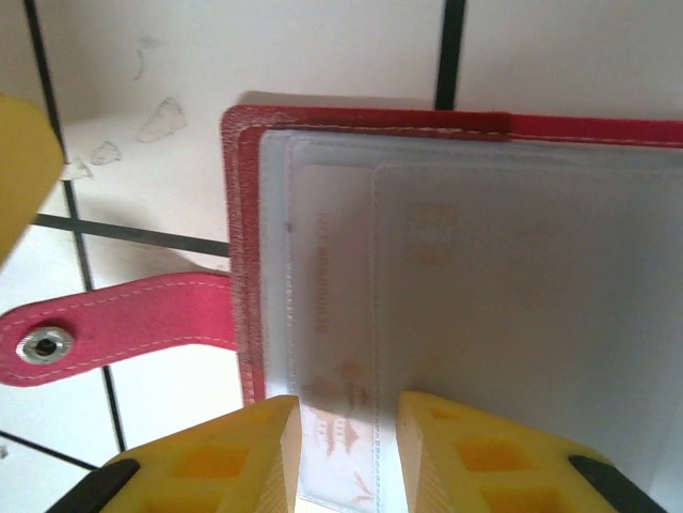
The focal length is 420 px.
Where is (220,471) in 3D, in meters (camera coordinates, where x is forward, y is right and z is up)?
(0.071, -0.021, -0.036)

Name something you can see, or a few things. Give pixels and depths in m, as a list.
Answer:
- wallet (240, 214): 0.093 m
- cards (332, 322): 0.090 m

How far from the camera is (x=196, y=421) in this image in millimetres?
131

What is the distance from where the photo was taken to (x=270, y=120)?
87mm

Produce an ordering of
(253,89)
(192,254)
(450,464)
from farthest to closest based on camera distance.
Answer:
(192,254) → (253,89) → (450,464)

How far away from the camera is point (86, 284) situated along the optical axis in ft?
0.417

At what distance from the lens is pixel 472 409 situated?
0.079 m

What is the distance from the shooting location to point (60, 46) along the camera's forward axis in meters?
0.101

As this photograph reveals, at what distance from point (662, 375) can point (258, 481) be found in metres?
0.070

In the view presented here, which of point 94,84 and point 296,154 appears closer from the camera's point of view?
point 296,154

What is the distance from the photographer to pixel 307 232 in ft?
0.279

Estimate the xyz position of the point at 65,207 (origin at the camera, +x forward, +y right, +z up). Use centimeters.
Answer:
(11.9, -7.9, 1.5)

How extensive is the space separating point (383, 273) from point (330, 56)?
0.043 m

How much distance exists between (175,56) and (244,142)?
0.086 feet

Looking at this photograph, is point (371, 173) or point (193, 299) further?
point (193, 299)

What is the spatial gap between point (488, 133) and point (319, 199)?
0.033 meters

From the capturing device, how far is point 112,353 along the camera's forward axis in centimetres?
11.2

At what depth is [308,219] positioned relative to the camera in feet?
0.276
